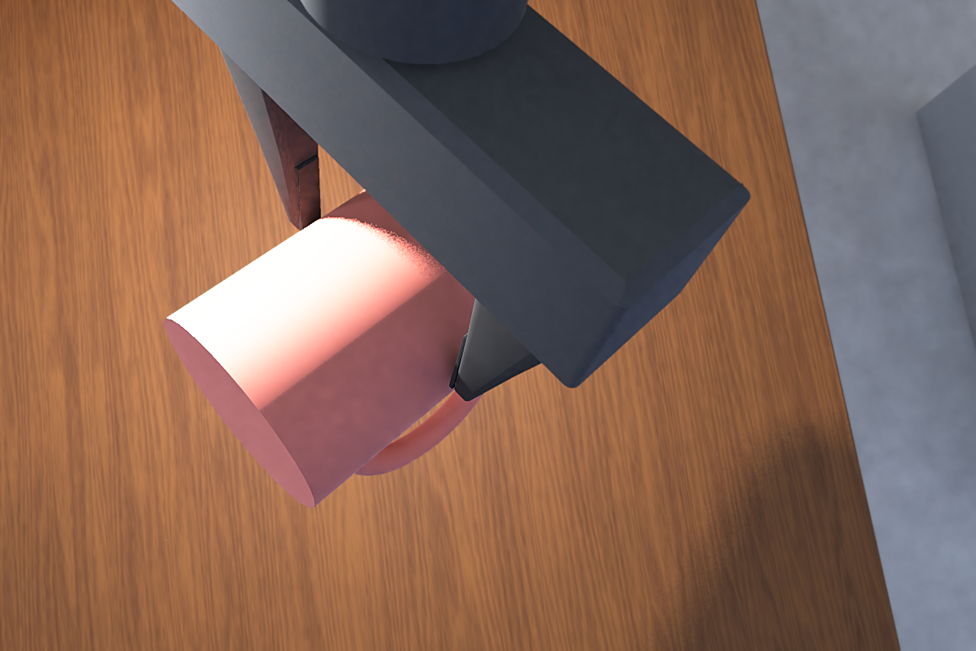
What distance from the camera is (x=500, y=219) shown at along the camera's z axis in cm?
14.2

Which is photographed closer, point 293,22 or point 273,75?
point 293,22

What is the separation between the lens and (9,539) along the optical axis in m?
0.51

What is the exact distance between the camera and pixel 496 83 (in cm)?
14.6

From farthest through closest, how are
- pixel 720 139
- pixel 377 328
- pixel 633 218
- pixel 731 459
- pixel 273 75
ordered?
1. pixel 720 139
2. pixel 731 459
3. pixel 377 328
4. pixel 273 75
5. pixel 633 218

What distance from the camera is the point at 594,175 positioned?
140 millimetres

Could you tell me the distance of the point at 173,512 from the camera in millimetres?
513

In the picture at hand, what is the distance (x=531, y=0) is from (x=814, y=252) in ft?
2.77

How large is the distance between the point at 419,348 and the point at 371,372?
16 millimetres

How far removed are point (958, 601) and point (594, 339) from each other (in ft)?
4.24

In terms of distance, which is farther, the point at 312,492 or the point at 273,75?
the point at 312,492

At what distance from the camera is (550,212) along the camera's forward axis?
135 millimetres

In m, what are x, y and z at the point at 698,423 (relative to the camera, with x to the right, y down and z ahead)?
(0.136, 0.063, 0.525)

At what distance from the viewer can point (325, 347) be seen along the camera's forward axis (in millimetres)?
220

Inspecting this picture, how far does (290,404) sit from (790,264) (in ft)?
1.38

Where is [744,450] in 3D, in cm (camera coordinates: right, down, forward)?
(16.5, 8.0, 52.2)

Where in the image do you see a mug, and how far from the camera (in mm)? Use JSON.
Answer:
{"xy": [332, 351], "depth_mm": 220}

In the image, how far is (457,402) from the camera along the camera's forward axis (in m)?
0.31
